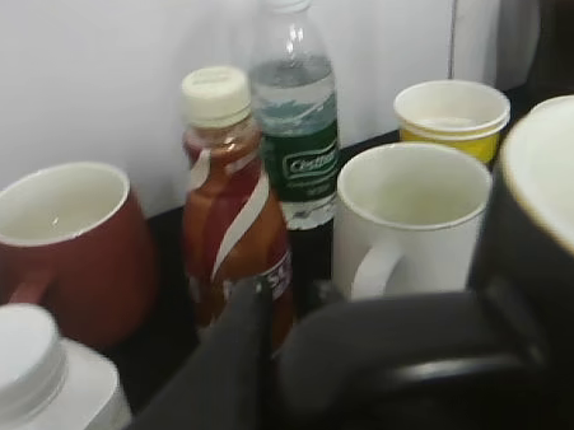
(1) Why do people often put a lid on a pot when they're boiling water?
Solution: A lid keeps the heat in, so the water boils sooner.
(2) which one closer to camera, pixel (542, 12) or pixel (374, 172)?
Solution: Pixel (374, 172).
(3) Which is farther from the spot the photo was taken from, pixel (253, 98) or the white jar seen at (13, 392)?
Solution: Pixel (253, 98).
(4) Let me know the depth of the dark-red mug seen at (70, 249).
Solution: 31.4 cm.
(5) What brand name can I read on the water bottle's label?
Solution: The label on the water bottle reads C'estbon.
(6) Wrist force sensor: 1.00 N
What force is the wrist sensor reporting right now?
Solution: 1.00 N.
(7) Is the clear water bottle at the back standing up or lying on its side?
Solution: Standing up.
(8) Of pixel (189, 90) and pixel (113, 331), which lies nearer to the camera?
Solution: Pixel (189, 90).
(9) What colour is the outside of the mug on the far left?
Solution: The mug on the far left is dark red on the outside.
